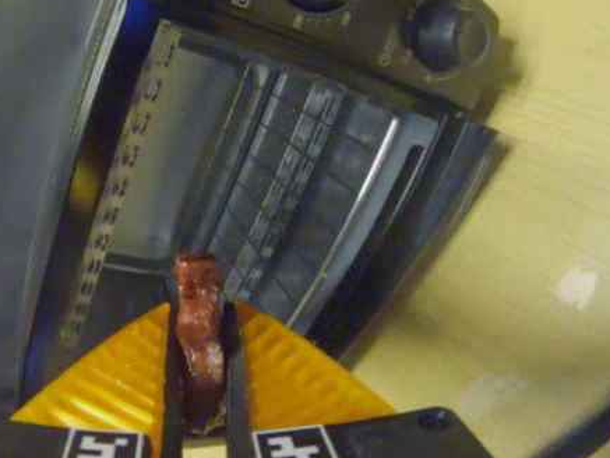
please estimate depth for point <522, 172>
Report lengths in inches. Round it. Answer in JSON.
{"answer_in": 9}
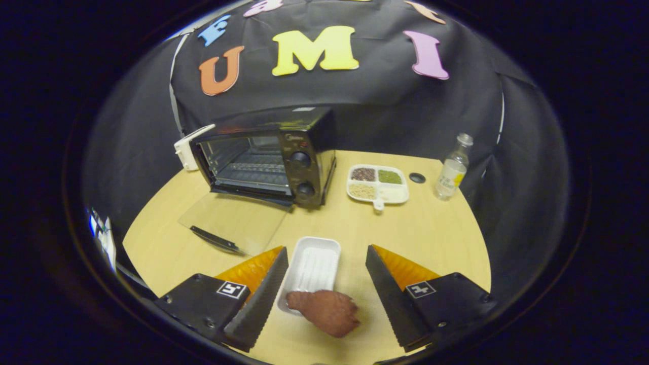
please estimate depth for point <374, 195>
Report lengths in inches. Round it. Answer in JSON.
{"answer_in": 15}
